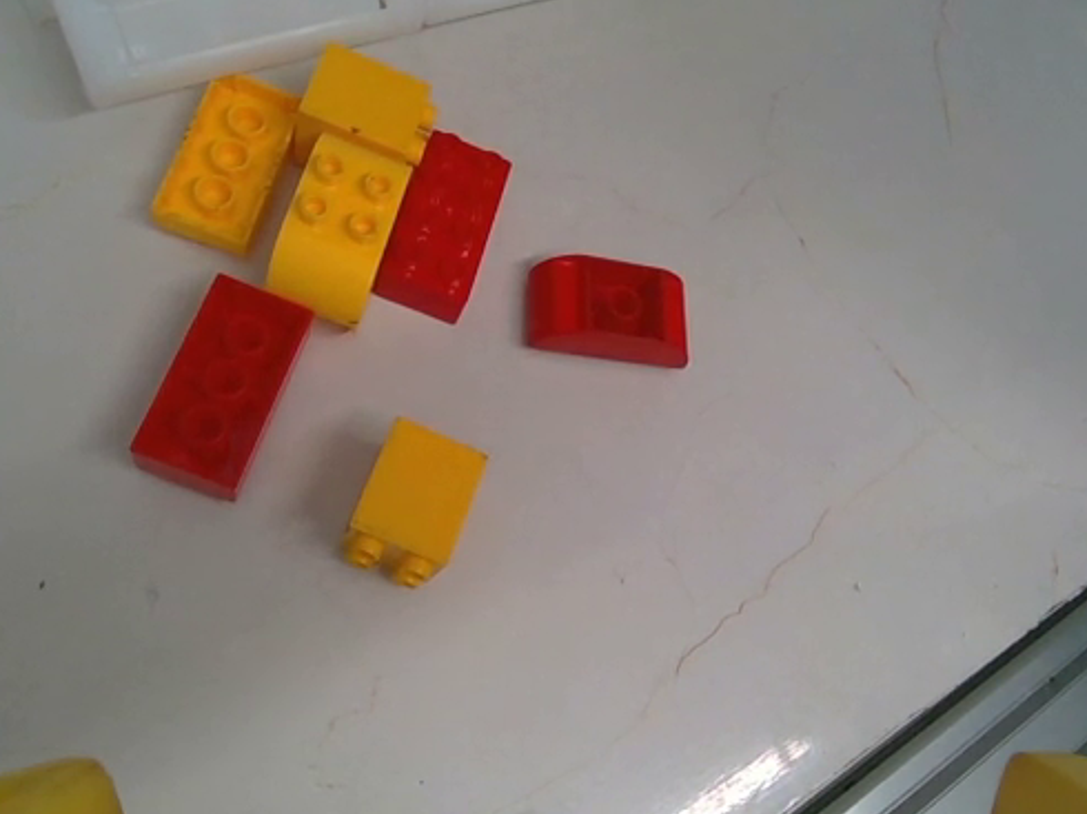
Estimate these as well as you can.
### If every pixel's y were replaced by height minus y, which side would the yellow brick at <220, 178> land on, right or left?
Left.

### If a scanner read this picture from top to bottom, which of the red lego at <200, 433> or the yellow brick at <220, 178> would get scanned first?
The yellow brick.

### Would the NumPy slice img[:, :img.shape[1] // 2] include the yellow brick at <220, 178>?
Yes.

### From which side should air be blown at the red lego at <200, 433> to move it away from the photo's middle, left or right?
Right.

